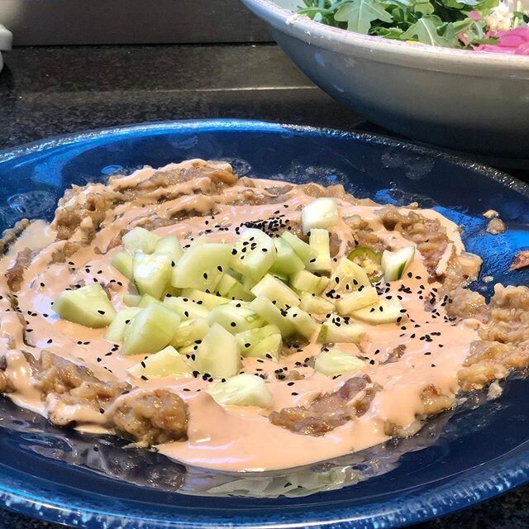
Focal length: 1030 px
How much does the cucumber cube at (241, 391) measure along its longest side?
Roughly 2.2 cm.
